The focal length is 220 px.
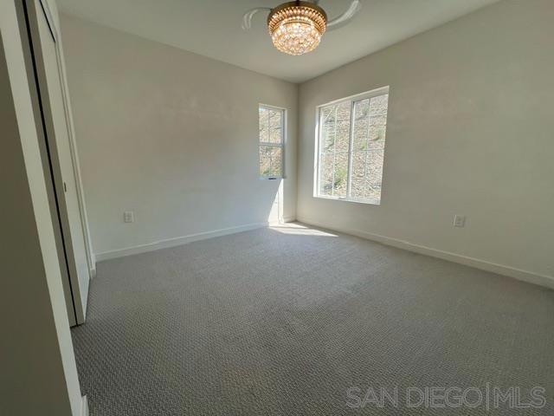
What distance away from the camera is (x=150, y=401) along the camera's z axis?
1.04 metres

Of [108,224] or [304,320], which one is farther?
[108,224]

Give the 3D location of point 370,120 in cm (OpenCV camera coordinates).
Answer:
(134, -124, 321)

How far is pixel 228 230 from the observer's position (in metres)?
3.58

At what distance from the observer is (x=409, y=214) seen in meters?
2.87

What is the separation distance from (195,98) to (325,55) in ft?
5.95

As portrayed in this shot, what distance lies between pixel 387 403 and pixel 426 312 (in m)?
0.88

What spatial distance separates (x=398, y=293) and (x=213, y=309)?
5.06 feet

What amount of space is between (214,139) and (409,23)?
8.61 feet

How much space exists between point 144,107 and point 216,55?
3.85 ft

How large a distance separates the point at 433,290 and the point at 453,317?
0.37 meters

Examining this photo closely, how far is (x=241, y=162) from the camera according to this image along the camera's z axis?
11.7 feet

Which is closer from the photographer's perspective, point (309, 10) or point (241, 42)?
point (309, 10)

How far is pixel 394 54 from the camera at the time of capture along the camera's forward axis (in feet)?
9.05

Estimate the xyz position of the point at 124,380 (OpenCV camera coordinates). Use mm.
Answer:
(-778, 875, 1146)

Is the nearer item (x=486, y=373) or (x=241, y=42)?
(x=486, y=373)

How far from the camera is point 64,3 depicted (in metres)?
2.03

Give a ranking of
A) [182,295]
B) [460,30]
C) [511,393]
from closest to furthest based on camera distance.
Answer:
[511,393] → [182,295] → [460,30]

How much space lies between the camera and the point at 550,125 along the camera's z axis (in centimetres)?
190

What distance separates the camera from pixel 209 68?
3062 millimetres

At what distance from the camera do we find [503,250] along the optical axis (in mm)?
2230

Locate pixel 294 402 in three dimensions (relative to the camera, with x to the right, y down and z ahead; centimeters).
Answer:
(8, 90, 104)

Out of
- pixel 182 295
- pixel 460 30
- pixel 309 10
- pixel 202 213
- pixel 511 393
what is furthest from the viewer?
pixel 202 213
